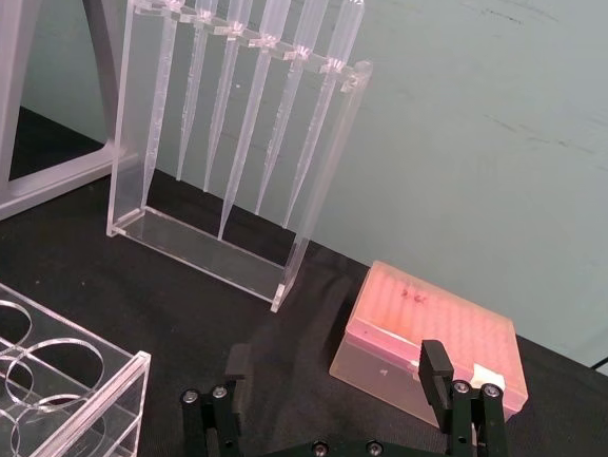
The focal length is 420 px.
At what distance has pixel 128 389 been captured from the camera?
15.7 centimetres

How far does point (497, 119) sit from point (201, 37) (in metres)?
0.478

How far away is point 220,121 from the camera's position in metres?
0.293

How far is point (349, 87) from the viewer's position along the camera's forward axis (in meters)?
0.251

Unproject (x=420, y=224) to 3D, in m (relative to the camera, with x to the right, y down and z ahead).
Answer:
(0.199, -0.007, 0.706)

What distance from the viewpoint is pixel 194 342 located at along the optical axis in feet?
0.912

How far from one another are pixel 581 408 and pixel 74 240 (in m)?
0.428

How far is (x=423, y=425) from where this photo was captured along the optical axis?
0.278 metres

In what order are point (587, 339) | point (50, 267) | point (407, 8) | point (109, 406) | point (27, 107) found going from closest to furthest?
point (109, 406) < point (50, 267) < point (407, 8) < point (587, 339) < point (27, 107)

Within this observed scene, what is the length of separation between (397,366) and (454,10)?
1.632 ft

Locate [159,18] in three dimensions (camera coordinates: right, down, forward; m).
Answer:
(-0.094, -0.137, 0.268)

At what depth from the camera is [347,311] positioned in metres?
0.341

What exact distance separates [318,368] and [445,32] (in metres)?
0.496

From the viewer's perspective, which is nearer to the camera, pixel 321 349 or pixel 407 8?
pixel 321 349

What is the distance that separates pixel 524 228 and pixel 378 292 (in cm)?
46.2

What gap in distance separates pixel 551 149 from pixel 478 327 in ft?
1.339

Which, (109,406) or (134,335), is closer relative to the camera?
(109,406)

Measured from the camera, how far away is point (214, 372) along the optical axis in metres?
0.264

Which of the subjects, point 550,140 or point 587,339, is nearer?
point 550,140

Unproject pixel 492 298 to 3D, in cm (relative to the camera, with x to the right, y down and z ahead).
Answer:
(33.0, 12.2, 72.3)

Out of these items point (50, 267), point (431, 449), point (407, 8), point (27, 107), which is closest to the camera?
point (431, 449)

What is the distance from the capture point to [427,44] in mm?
581

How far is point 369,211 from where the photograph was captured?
0.725 meters
